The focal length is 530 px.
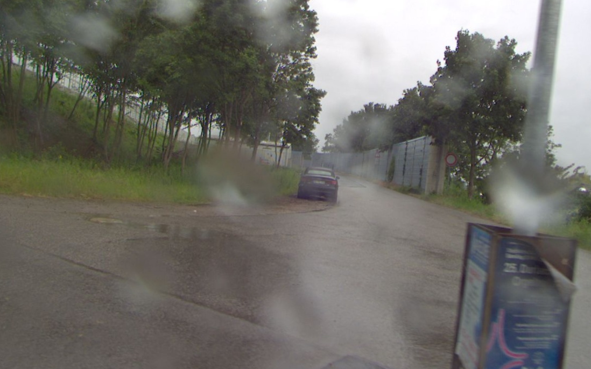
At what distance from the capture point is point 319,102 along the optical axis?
32.9 m

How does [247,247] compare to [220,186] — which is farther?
[220,186]

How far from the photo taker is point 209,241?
9321mm

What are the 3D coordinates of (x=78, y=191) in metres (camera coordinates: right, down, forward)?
(-5.52, 0.17, 13.78)

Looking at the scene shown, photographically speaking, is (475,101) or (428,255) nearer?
(428,255)

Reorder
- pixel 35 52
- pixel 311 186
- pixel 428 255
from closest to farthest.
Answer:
pixel 428 255, pixel 35 52, pixel 311 186

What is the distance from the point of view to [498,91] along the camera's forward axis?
30.3 meters

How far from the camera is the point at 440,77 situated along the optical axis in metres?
34.7

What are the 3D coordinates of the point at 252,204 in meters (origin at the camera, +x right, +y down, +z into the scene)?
(-1.42, 0.63, 17.82)

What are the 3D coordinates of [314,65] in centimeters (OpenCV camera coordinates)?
(119, -692, 3200)

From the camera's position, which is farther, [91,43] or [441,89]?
[441,89]

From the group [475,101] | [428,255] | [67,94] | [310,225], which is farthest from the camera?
[67,94]

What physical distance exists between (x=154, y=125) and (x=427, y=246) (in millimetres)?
29506

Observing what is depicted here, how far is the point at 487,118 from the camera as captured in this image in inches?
1218

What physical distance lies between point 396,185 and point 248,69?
32015 mm

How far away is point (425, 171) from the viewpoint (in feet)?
130

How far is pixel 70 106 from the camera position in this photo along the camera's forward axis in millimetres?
51847

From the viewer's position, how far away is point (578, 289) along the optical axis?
3.07 metres

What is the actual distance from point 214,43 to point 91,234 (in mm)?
10819

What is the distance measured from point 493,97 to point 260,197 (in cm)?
1701

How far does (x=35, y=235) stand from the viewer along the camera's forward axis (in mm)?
8139

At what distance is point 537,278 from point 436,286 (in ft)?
16.1

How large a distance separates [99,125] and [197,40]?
127ft
